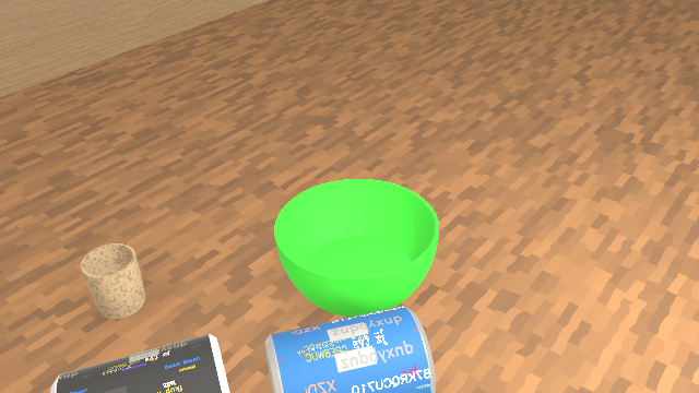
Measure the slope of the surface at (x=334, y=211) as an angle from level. 74 degrees
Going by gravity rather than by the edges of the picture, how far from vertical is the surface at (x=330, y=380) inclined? 46 degrees
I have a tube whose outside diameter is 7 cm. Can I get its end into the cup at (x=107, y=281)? No
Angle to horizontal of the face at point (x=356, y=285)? 88 degrees
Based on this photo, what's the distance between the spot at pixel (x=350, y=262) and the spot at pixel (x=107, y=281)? 22 cm
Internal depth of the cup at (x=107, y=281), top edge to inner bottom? 5 cm
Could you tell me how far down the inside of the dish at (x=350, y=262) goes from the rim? 6 cm
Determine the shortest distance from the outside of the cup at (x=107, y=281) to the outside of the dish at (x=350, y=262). 12 cm
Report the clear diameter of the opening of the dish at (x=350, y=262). 14 cm
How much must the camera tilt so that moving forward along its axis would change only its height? 55 degrees
